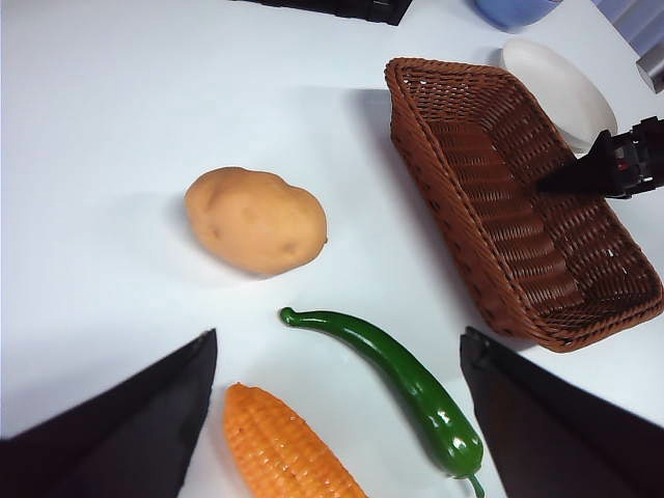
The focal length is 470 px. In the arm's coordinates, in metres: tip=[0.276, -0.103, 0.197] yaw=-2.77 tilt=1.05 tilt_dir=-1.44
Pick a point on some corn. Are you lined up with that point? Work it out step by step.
Corn: pixel (285, 451)
Going straight down, the gripper lands at: (233, 456)
Offset right in the image ≈ 0.022 m
Offset up in the image ≈ 0.001 m
Image right, in the arm's axes = (cos(yaw), sin(yaw)) = (cos(-2.77), sin(-2.77)) = (-0.932, -0.363)
Image up, in the arm's axes = (-sin(yaw), cos(yaw)) = (0.363, -0.932)
Move = offset right × image right + offset up × image up = 0.022 × (-0.932, -0.363) + 0.001 × (0.363, -0.932) = (-0.020, -0.009) m
New position = tip + move = (0.276, -0.103) + (-0.020, -0.009) = (0.256, -0.112) m
Length of the move = √((-0.020)² + (-0.009)²) = 0.022 m
Lined up (within 0.02 m)? 0.022 ≥ 0.02, so no
